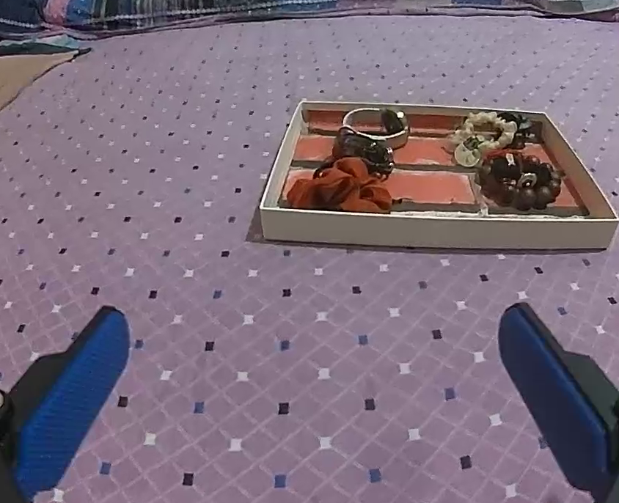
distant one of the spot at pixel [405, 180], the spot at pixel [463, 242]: the spot at pixel [405, 180]
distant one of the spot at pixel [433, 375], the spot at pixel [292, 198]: the spot at pixel [292, 198]
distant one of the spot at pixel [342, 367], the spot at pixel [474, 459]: the spot at pixel [342, 367]
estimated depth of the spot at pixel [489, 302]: 335 millimetres
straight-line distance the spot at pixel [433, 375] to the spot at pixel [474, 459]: 68 millimetres
